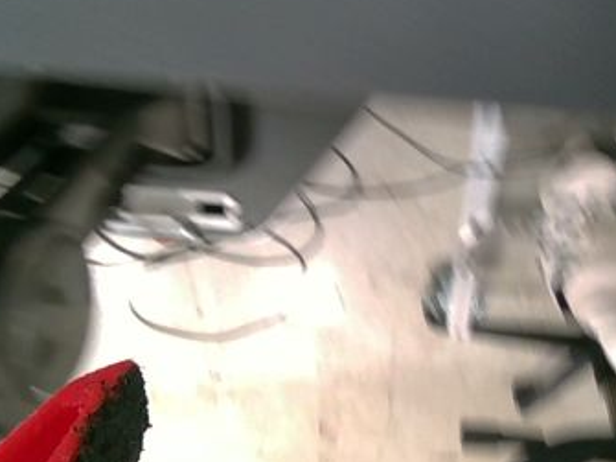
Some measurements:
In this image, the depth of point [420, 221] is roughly 1230 mm.
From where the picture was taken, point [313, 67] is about 115 mm away.
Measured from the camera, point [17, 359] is 472 mm away.
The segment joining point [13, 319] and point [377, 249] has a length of 875 mm.
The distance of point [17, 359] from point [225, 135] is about 464 mm.
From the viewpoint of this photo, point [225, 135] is 882 mm away.
